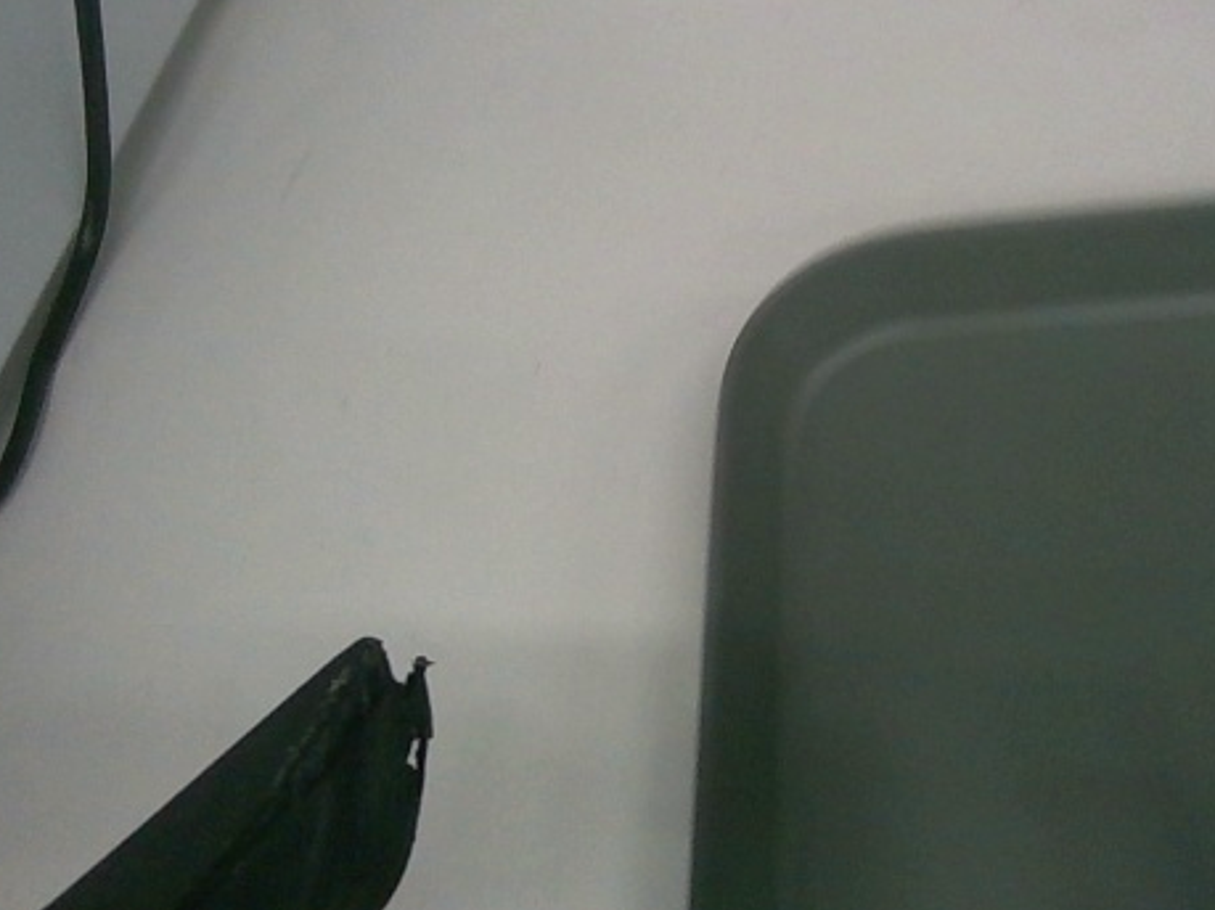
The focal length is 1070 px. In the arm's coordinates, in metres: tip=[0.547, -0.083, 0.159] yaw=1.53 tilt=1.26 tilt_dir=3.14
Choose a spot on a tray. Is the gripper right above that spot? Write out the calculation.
Tray: at (1049, 472)
Going straight down, the gripper lands at: (863, 858)
Offset right in the picture ≈ 0.035 m
Offset up in the picture ≈ 0.057 m
Picture right, in the arm's axes = (cos(yaw), sin(yaw)) = (cos(1.53), sin(1.53)) = (0.041, 0.999)
Picture up, in the arm's axes = (-sin(yaw), cos(yaw)) = (-0.999, 0.041)
Move = offset right × picture right + offset up × picture up = 0.035 × (0.041, 0.999) + 0.057 × (-0.999, 0.041) = (-0.056, 0.037) m
Goal = tip + move = (0.547, -0.083) + (-0.056, 0.037) = (0.491, -0.046) m
Length of the move = √((-0.056)² + 0.037²) = 0.067 m
Lined up (within 0.02 m)? 0.067 ≥ 0.02, so no
